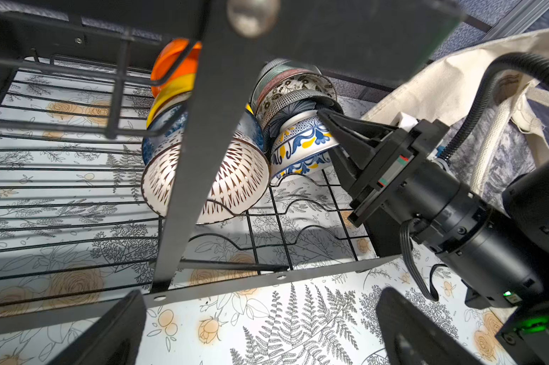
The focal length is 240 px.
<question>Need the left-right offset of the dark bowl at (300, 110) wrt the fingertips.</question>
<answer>4.6 centimetres right</answer>
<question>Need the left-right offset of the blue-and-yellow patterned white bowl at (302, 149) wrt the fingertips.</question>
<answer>4.2 centimetres right</answer>
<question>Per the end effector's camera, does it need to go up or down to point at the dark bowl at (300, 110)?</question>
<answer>up</answer>
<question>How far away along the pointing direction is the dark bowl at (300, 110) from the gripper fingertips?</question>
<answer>19.8 centimetres</answer>
